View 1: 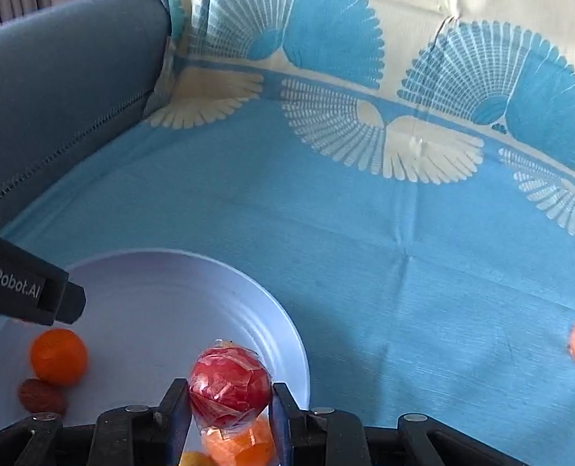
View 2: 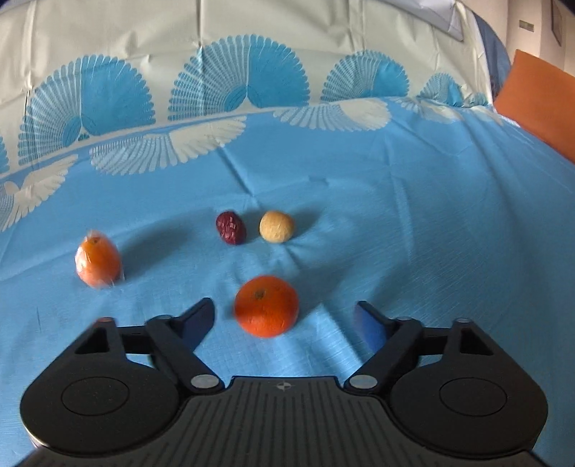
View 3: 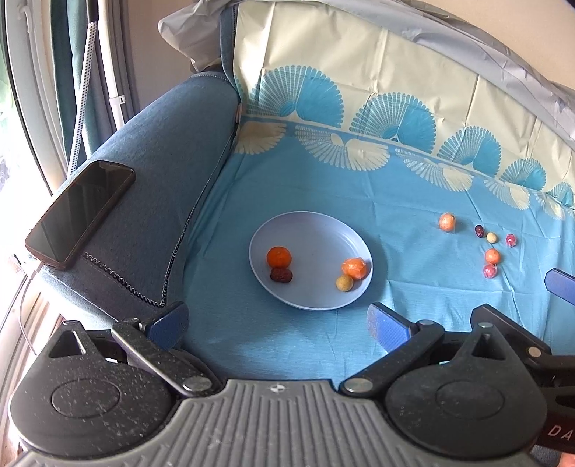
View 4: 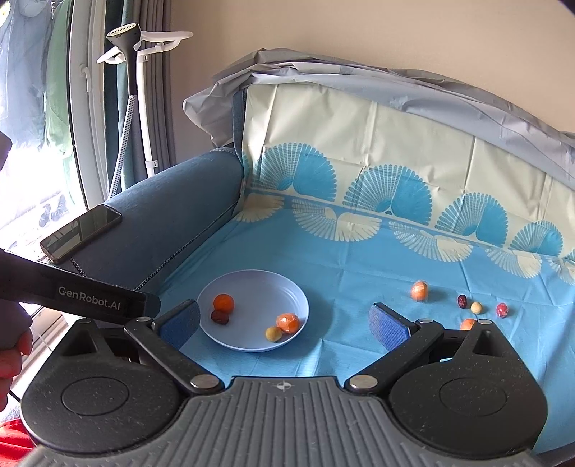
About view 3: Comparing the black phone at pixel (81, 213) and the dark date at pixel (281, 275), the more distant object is the dark date.
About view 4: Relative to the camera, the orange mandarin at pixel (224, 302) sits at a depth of four hundred fifty-three millimetres.
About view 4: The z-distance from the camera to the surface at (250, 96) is seven hundred fifty-eight millimetres.
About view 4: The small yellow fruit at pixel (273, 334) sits four hundred ten millimetres from the camera.
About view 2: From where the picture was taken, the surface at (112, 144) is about three hundred fifty-four millimetres away.
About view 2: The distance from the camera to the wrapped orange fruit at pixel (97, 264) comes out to one hundred fifty-six millimetres.
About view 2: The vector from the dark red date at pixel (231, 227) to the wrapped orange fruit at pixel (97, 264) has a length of one hundred seven millimetres.
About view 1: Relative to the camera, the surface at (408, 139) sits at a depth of four hundred ninety-two millimetres.
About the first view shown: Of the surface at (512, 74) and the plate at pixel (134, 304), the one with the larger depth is the surface at (512, 74).
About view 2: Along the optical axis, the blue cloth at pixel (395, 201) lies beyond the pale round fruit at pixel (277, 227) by forty-four millimetres.
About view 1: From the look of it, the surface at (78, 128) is three hundred ninety-nine millimetres from the camera.
